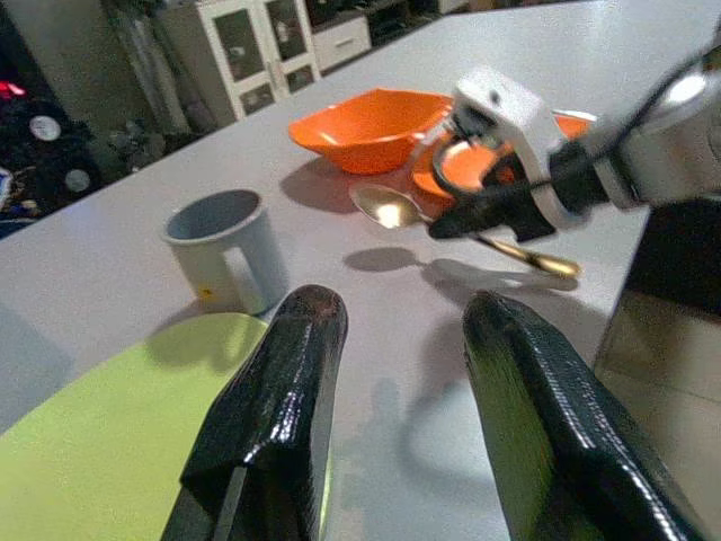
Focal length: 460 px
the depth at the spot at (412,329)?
about 31.5 cm
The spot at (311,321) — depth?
about 7.9 cm
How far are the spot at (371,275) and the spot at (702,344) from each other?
about 100.2 cm
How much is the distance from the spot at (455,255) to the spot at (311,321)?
about 30.9 cm
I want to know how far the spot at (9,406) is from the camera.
about 33.0 cm
